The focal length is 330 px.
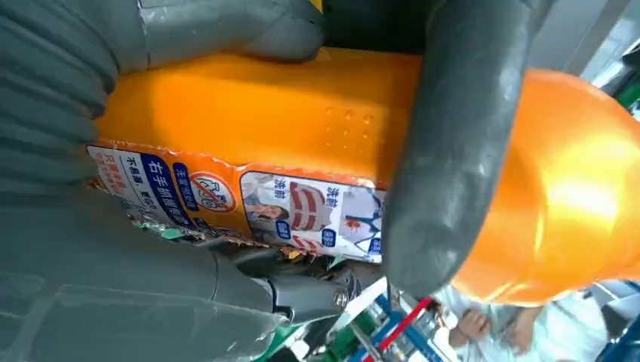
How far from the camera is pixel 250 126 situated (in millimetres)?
97

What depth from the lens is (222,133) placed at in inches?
3.90

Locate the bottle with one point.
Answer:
(301, 128)

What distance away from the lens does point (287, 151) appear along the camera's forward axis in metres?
0.096

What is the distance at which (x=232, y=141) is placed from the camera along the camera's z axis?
0.099 m

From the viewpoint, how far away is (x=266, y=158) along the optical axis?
0.319ft

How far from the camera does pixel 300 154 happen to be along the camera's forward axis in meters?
0.095
